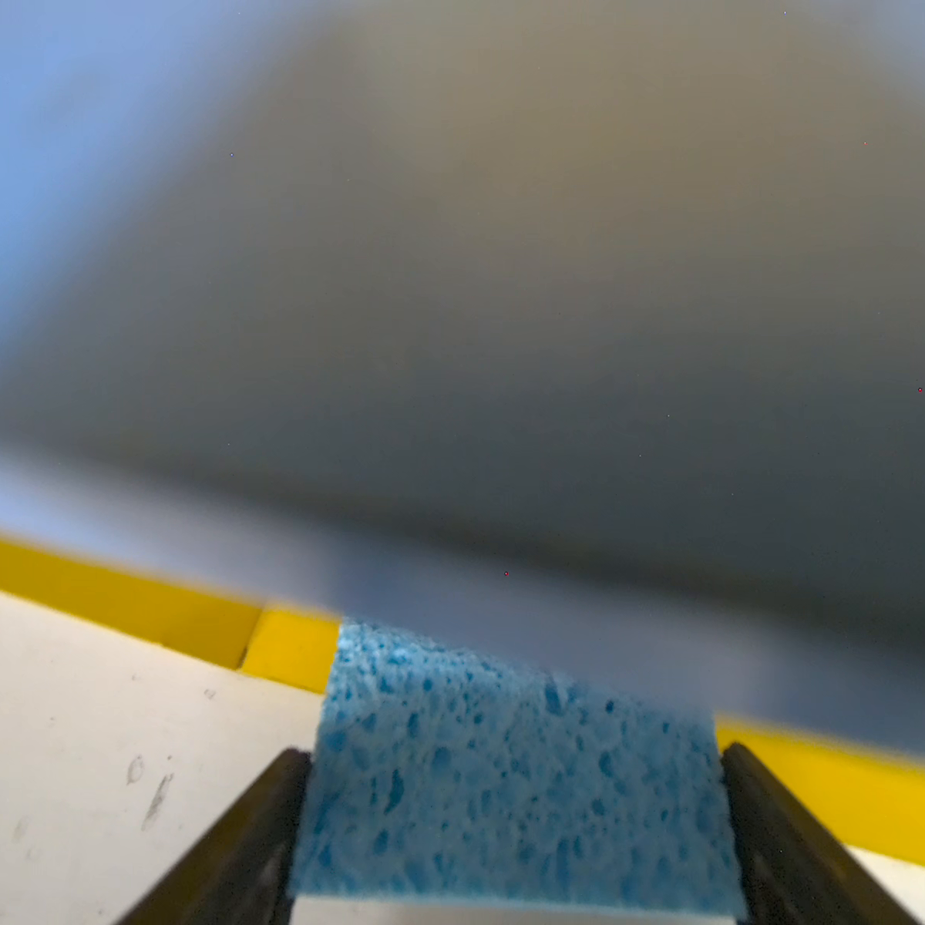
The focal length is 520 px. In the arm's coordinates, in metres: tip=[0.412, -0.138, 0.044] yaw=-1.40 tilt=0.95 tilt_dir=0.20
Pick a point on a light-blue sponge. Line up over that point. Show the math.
Light-blue sponge: at (502, 785)
Spot straight below the gripper: (512, 745)
Error right in the picture ≈ -0.001 m
Error up in the picture ≈ -0.005 m
Picture right, in the arm's axes = (cos(yaw), sin(yaw)) = (cos(-1.40), sin(-1.40)) = (0.170, -0.985)
Picture up, in the arm's axes = (-sin(yaw), cos(yaw)) = (0.985, 0.170)
Move = error right * picture right + error up * picture up = -0.001 * (0.170, -0.985) + (-0.005) * (0.985, 0.170) = (-0.005, 0.000) m
Target = tip + move = (0.412, -0.138) + (-0.005, 0.000) = (0.407, -0.138) m
Distance to move = sqrt((-0.005)^2 + 0.000^2) = 0.005 m
Lined up already (within 0.02 m)? 0.005 < 0.02, so yes
